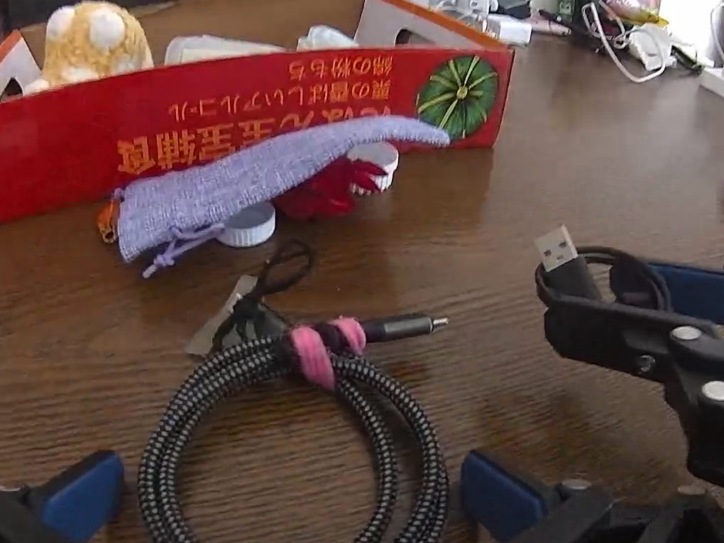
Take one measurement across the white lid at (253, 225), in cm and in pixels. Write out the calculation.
Physical size ≈ 2.8 cm
Opposite edges: (221, 242), (275, 215)
Size in pixels = √((275 − 221)² + (242 − 215)²) = 60 px
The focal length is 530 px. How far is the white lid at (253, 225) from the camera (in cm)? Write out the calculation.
Distance = focal length × physical size / size in pixels = 530 × 2.8 / 60 = 24.7 cm
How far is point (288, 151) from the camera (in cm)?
21.3
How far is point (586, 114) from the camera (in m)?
0.398
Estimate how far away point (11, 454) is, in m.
0.161
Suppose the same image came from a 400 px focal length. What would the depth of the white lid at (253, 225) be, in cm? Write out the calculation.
Distance = focal length × physical size / size in pixels = 400 × 2.8 / 60 = 18.7 cm
